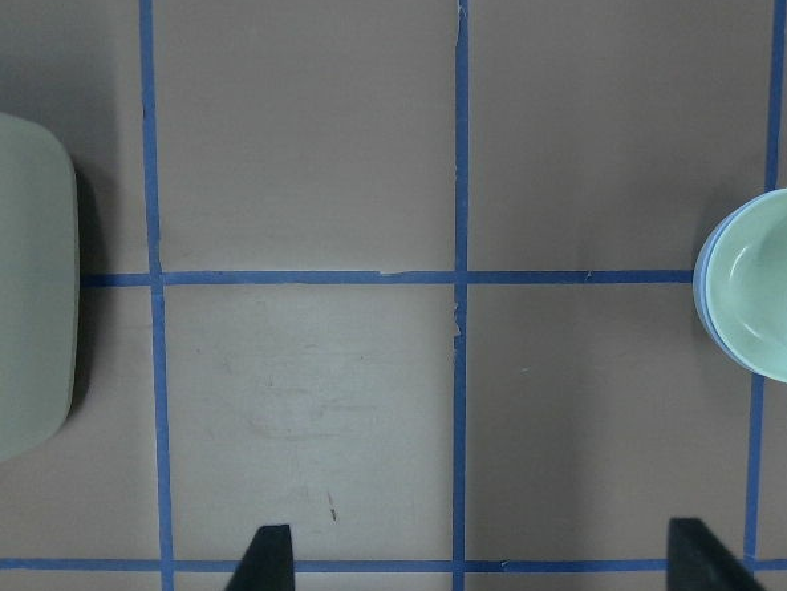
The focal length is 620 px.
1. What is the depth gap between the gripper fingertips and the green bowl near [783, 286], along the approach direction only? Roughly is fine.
33 centimetres.
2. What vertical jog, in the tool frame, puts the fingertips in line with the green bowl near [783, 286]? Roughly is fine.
Up: 4 centimetres.
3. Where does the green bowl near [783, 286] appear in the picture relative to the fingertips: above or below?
Above.
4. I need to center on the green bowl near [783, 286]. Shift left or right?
Right.
